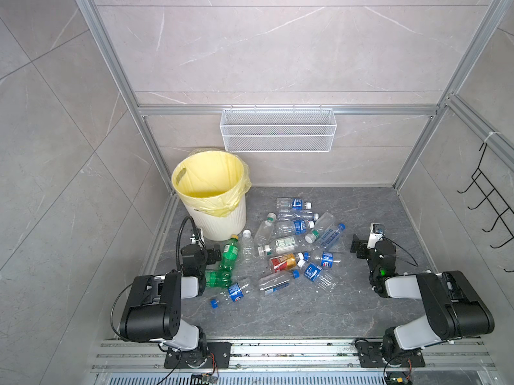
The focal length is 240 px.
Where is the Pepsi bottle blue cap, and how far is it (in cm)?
(235, 292), 82.7 cm
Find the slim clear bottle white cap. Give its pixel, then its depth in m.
(249, 256), 0.973 m
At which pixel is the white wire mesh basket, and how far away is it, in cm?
(296, 136), 95.2 cm
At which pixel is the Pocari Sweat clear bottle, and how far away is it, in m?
(288, 227), 1.054 m
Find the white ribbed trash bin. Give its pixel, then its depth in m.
(210, 226), 0.925 m
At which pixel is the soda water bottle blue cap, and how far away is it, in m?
(332, 234), 0.982 m
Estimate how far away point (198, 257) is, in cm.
75.2
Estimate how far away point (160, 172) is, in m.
1.160
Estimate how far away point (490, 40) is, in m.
0.747
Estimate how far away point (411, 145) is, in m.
1.089
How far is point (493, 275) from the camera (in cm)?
74.1
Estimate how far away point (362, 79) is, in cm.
86.6
